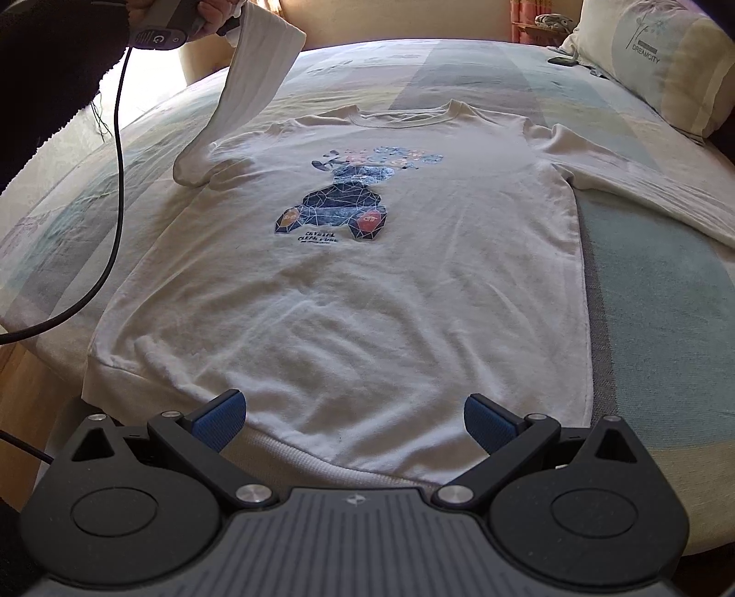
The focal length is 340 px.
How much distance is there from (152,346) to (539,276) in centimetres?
29.6

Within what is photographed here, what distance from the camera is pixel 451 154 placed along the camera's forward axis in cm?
33.5

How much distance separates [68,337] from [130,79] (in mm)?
2150

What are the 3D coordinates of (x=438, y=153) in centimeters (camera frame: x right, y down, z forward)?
(9.1, -18.1, 34.2)

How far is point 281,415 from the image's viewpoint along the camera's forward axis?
0.188 meters

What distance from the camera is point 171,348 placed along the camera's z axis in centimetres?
23.5

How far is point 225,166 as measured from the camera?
40.9 centimetres

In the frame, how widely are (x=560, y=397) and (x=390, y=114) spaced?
441 millimetres

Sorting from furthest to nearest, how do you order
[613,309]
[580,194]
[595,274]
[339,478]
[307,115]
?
[307,115], [580,194], [595,274], [613,309], [339,478]

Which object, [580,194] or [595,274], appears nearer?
[595,274]

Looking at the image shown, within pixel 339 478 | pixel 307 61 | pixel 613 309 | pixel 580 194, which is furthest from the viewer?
pixel 307 61

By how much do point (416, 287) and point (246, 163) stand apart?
0.311 m

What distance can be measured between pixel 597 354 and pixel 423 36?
8.384 ft

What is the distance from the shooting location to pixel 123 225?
395 mm

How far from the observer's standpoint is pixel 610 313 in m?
0.190

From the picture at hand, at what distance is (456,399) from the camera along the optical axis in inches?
6.97

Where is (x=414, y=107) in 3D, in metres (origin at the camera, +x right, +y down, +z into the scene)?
(0.087, -0.316, 0.446)

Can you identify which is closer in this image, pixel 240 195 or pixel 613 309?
pixel 613 309

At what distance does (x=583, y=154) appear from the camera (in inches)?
12.46

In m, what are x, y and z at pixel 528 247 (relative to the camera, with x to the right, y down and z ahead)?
(0.131, -0.053, 0.235)

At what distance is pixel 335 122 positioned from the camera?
45.2cm

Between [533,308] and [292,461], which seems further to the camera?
[533,308]

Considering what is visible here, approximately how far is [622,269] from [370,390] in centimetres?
21.7
